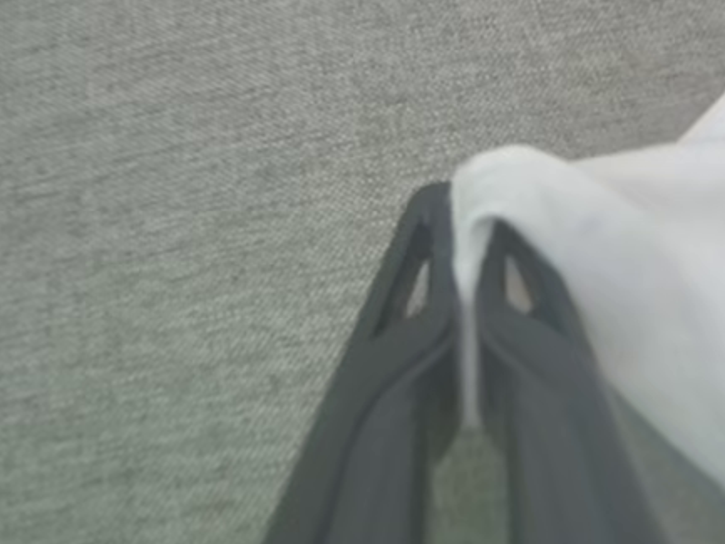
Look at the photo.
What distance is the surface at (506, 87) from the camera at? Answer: 14.2 cm
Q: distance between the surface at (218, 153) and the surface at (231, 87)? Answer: 1.3 cm
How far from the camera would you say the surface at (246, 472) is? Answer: 13.4 cm
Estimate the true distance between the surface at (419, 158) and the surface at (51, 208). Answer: 6.4 cm
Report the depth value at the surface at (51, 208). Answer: 15.1 cm
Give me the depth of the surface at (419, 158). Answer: 14.1 cm
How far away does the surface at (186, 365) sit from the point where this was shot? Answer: 14.0 cm
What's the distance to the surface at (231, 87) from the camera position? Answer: 15.1 cm
